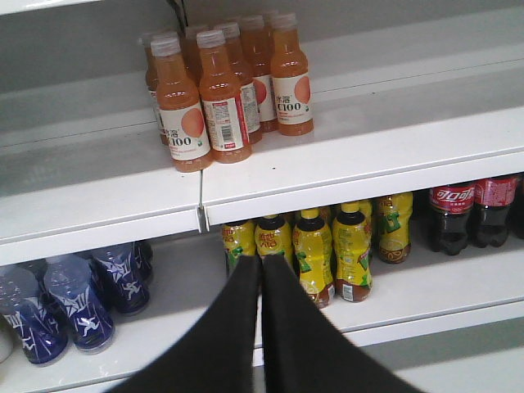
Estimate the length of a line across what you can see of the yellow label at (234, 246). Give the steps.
Actual size ≈ 5.6 cm
Endpoints: (224, 248), (254, 243)
Apparent size = √((254 - 224)² + (248 - 243)²) = 30 px
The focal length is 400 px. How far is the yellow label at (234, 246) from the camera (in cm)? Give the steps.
Depth = focal length · actual size / apparent size = 400 · 5.6 / 30 = 74.7 cm
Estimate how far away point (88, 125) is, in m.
0.828
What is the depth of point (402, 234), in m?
0.789
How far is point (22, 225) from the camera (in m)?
0.568
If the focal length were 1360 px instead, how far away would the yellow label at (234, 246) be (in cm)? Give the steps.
Depth = focal length · actual size / apparent size = 1360 · 5.6 / 30 = 253.9 cm
